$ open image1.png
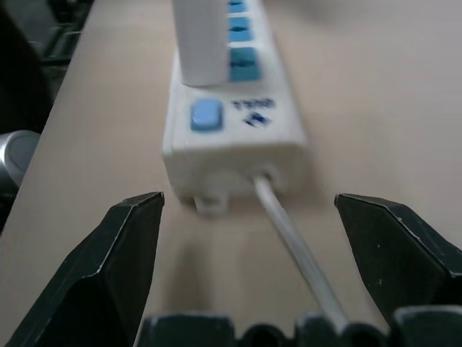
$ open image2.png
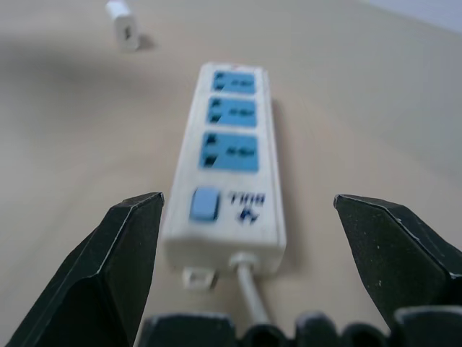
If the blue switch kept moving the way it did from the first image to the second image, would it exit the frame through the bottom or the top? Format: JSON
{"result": "the bottom"}
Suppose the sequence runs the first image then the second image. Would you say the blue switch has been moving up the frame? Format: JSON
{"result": "no"}
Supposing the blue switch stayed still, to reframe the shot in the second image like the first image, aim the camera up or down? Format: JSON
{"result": "down"}
